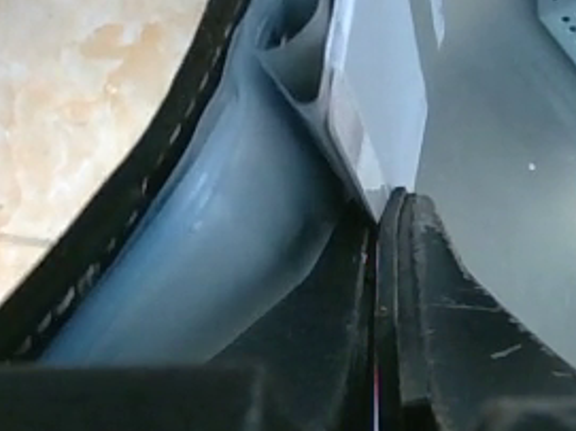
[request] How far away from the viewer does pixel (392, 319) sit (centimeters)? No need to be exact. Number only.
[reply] 10
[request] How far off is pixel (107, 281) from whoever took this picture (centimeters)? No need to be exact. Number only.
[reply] 10
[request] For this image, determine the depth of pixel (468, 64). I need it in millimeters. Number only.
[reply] 665
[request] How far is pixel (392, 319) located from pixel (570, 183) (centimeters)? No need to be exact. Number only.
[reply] 69
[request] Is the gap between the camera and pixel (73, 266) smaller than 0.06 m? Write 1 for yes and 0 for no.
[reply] 0
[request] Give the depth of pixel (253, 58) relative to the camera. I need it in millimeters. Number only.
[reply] 110
